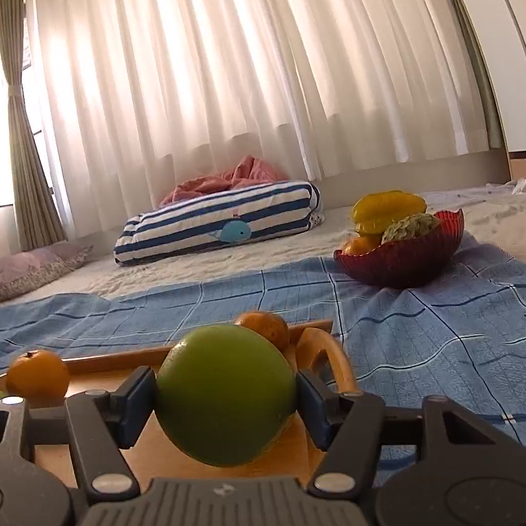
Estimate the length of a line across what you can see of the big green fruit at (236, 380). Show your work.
Actual span ≈ 4.9 cm
Edge pixels: (173, 443), (272, 345)
Span in the image = √((272 - 173)² + (443 - 345)²) = 139 px
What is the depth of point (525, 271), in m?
0.375
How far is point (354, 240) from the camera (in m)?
0.567
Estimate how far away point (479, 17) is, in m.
1.002
